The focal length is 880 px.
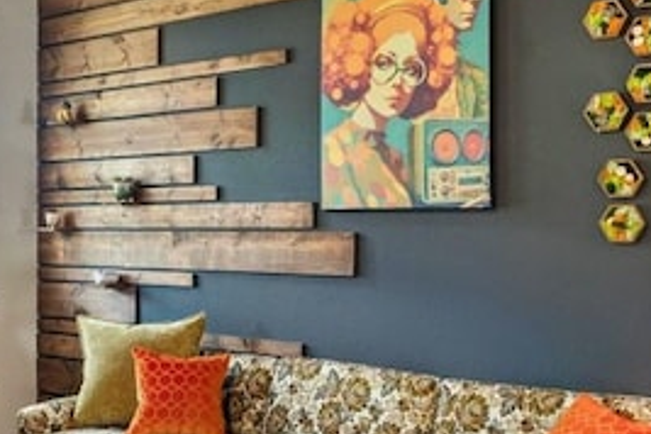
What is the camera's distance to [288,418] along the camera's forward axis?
145 inches

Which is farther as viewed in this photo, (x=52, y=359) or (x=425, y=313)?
(x=52, y=359)

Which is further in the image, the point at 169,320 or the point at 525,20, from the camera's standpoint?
the point at 169,320

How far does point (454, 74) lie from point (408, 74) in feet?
0.67

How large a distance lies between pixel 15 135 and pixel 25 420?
1.87m

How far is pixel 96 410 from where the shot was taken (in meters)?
3.77

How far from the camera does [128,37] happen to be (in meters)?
4.67

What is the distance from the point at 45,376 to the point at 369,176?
2.37 meters

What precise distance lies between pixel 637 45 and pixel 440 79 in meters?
0.74

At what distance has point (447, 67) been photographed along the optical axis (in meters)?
3.69

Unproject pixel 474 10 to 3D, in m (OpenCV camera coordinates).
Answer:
(0.58, -0.81, 3.65)

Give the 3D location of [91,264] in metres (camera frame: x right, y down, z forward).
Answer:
(-1.30, 0.27, 4.78)

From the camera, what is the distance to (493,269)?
3635 mm

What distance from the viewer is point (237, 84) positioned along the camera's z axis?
431 centimetres

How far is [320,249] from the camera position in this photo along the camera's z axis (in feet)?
13.2

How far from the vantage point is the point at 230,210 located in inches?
169

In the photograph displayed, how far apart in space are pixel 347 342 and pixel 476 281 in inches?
26.2

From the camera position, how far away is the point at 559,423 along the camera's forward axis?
3081mm

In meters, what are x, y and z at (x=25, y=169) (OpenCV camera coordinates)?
(-1.73, -0.27, 4.93)

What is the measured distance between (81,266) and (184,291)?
2.42 feet
